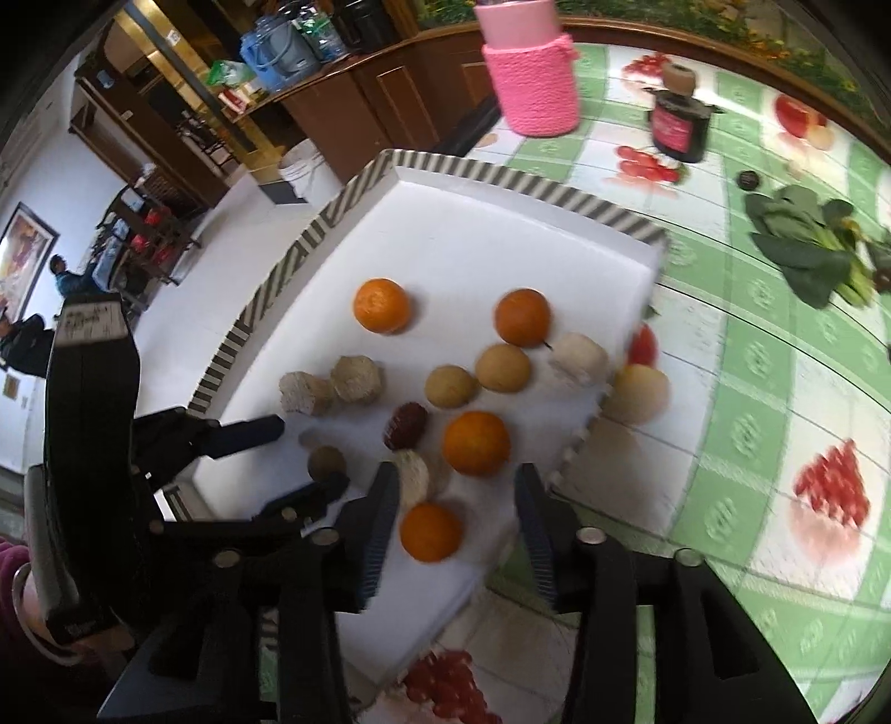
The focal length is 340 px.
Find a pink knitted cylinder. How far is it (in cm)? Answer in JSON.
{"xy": [543, 94], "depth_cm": 20.9}
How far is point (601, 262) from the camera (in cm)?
19.2
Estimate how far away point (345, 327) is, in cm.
22.1
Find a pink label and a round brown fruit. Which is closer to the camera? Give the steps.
Pink label: at (672, 131), depth: about 18.5 cm
Round brown fruit: at (521, 312), depth: about 16.5 cm
Compare the depths: 16.5 < 18.5
Closer to the camera: round brown fruit
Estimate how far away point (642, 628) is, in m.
0.12
